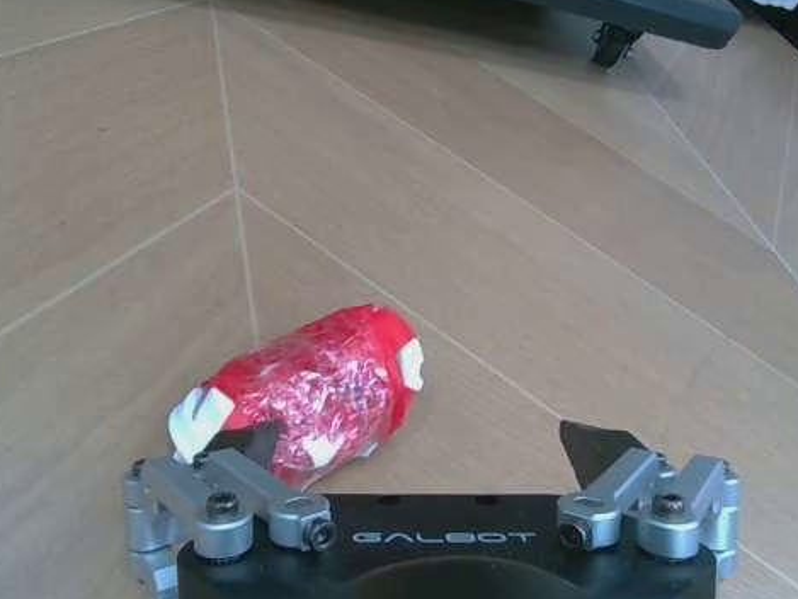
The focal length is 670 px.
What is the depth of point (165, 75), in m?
0.389
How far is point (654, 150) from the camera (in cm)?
54.6
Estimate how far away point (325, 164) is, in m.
0.387
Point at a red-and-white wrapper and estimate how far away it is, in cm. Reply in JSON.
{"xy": [308, 390], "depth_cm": 22.9}
